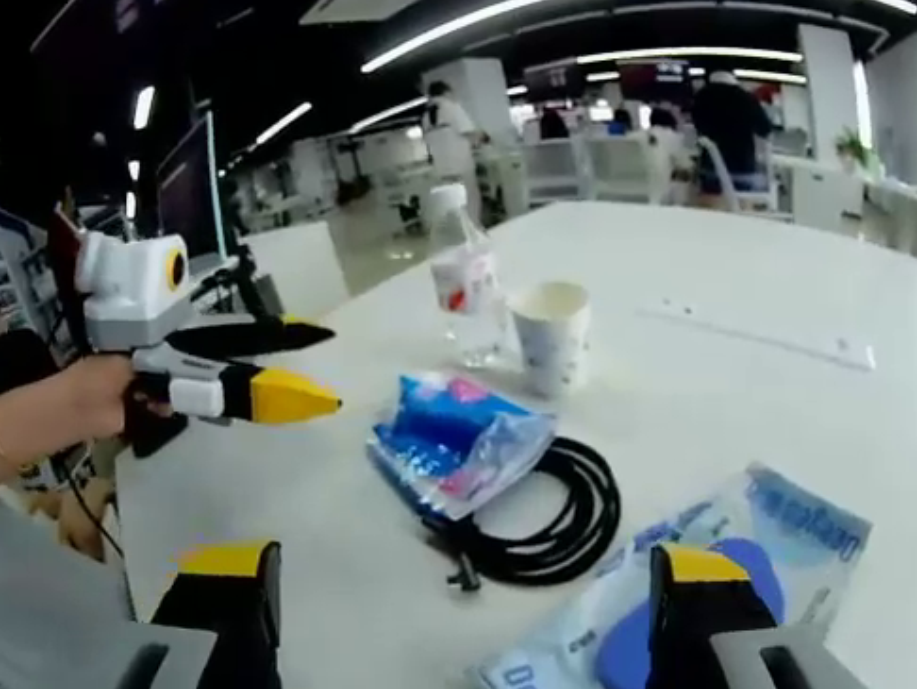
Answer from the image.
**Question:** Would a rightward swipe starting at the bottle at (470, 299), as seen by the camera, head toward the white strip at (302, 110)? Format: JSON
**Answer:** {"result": "no"}

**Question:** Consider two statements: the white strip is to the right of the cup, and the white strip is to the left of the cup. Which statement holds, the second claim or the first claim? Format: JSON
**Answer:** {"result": "the second claim"}

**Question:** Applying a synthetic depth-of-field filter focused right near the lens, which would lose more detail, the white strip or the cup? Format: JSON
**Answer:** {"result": "the white strip"}

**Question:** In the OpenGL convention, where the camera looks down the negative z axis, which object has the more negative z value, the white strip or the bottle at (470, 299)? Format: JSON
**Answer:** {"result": "the white strip"}

